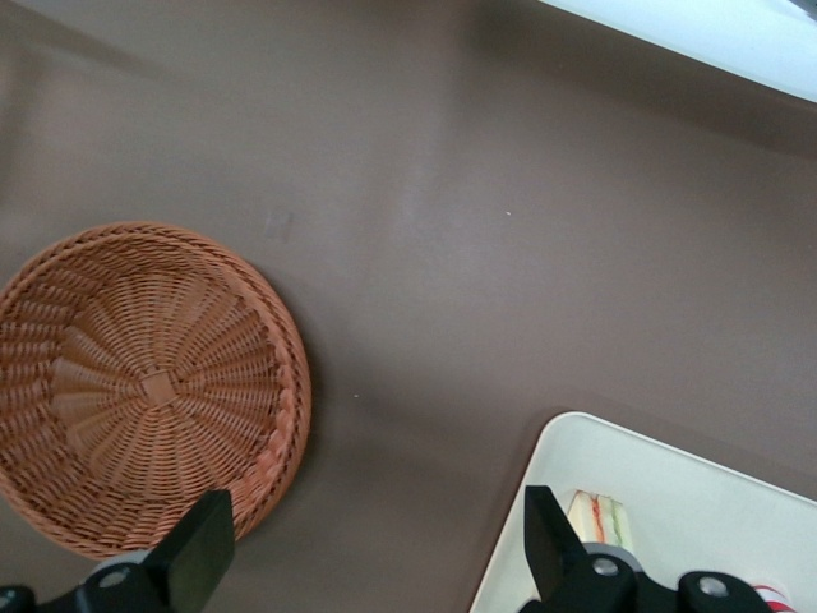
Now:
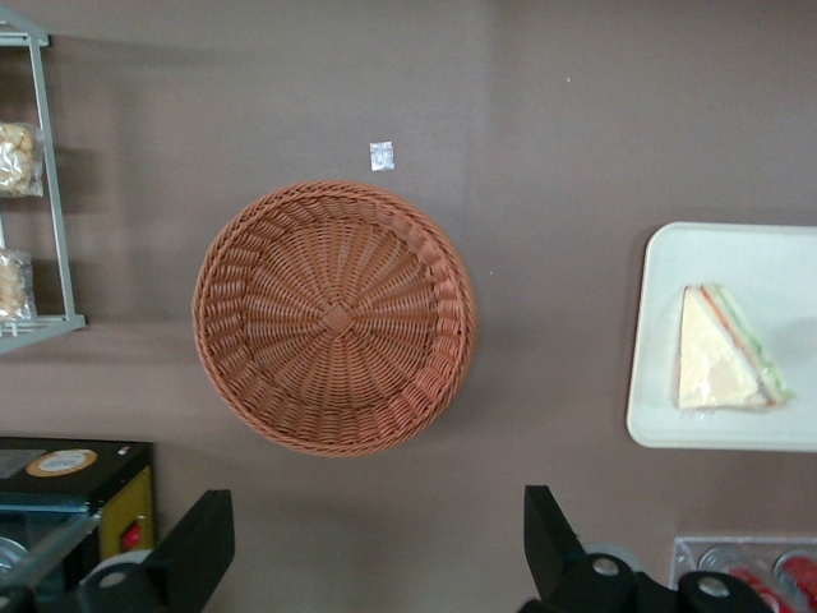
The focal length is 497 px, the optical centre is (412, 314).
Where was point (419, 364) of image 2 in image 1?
[236, 473]
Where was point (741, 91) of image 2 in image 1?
[694, 289]
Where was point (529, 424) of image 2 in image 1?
[345, 592]
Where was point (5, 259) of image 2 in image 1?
out of view
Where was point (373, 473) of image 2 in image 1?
hidden
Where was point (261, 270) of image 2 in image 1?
[97, 303]
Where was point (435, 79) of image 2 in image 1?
[363, 165]
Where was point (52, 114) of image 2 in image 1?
out of view
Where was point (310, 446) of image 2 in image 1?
[56, 532]
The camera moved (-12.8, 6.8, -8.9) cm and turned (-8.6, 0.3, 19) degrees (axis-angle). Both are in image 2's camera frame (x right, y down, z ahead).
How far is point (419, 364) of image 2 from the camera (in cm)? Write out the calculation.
Same point in image 1: (236, 473)
Lens distortion: small
Without the rotation = (236, 473) rotated by (8.6, -0.3, -19) degrees = (288, 442)
Disparity in x = 288 − 419 = -131 px
Pixels from centre = 288 − 412 = -124 px
Depth = (focal length × move right − pixels from centre × move ahead) / disparity = (497 × (-12.8) − (-124) × (-8.9)) / (-131) = (-6361.6 − 1103.6) / (-131) = -7465.2 / (-131) = 57.0 cm
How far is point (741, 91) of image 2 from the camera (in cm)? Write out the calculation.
Same point in image 1: (694, 289)
Lens distortion: small
Without the rotation = (694, 289) rotated by (8.6, -0.3, -19) degrees = (663, 121)
Disparity in x = 663 − 741 = -78 px
Pixels from centre = 663 − 412 = 251 px
Depth = (focal length × move right − pixels from centre × move ahead) / disparity = (497 × (-12.8) − 251 × (-8.9)) / (-78) = (-6361.6 − (-2233.9)) / (-78) = -4127.7 / (-78) = 52.9 cm
